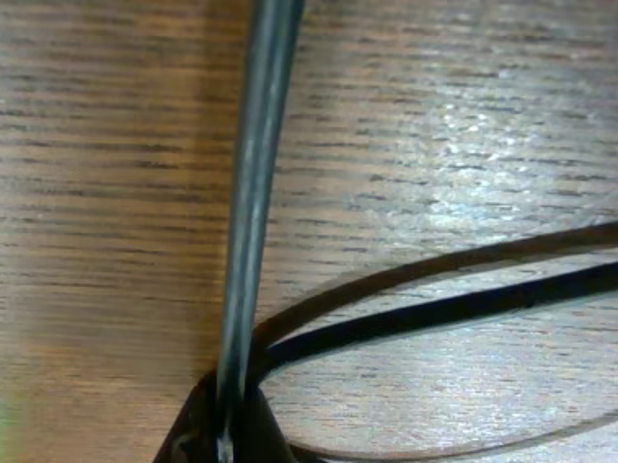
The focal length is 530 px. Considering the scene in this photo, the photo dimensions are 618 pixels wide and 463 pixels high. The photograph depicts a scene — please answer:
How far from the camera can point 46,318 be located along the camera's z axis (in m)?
0.075

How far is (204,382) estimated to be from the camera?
0.090 meters

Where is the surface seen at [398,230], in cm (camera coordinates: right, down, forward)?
(1.1, 0.0, 6.7)

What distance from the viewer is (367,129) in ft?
0.179

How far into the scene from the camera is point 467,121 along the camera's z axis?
0.055 metres

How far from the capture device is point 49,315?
0.075 m

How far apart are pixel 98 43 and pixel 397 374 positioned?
7.2 cm

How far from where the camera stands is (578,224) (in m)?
0.068

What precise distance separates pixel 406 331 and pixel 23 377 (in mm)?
66

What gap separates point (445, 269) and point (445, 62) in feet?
0.103

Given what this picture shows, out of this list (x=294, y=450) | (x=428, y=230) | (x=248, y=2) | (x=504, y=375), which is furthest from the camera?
(x=294, y=450)

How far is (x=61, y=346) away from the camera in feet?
0.266

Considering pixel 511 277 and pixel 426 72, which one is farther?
pixel 511 277

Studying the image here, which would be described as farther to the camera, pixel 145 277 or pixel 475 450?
pixel 475 450

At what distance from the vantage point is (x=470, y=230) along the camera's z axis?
68mm

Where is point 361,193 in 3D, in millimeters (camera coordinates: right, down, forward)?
(6, -4, 61)

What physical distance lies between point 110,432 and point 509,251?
86mm

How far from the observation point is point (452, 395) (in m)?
0.101

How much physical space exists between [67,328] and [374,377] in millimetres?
52

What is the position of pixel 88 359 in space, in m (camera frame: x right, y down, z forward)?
(-0.037, 0.021, 0.085)

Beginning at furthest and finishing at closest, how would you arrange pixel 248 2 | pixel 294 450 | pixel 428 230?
1. pixel 294 450
2. pixel 428 230
3. pixel 248 2

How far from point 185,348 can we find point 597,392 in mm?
75

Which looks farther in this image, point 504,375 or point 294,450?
point 294,450
